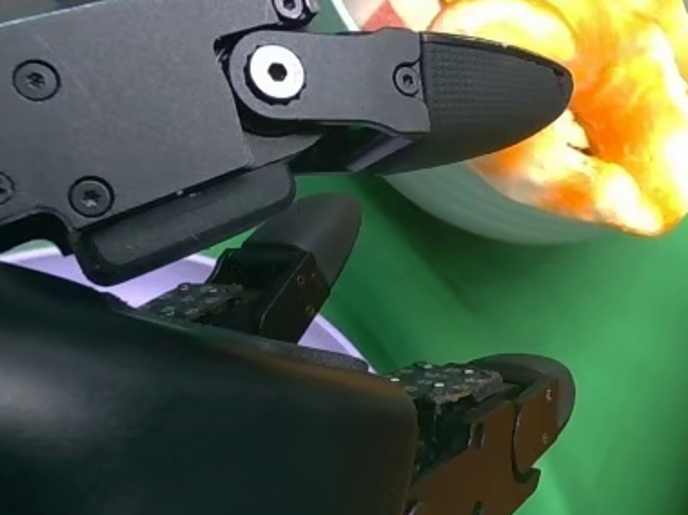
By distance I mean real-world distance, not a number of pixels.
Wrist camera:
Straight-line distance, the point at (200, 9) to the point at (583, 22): 14 centimeters.
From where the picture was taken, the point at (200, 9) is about 11 centimeters away.
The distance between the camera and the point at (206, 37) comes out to 11 centimeters.
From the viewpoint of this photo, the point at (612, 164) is 21 centimeters away.
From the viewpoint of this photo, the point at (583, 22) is 21 centimeters away.
